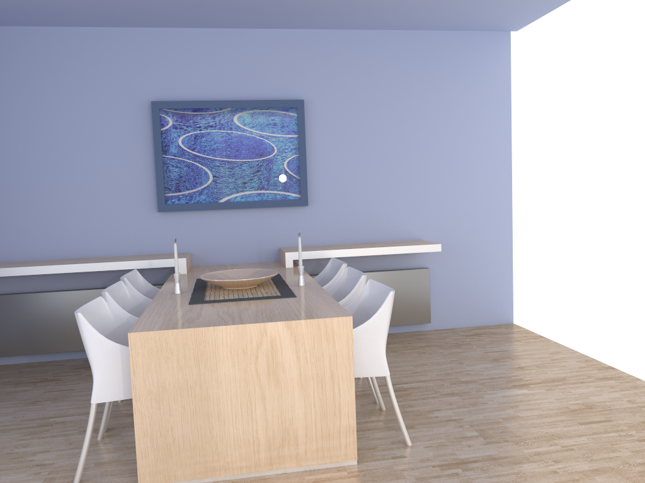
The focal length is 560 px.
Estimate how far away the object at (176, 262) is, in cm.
339.9
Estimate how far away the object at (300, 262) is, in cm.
352.2
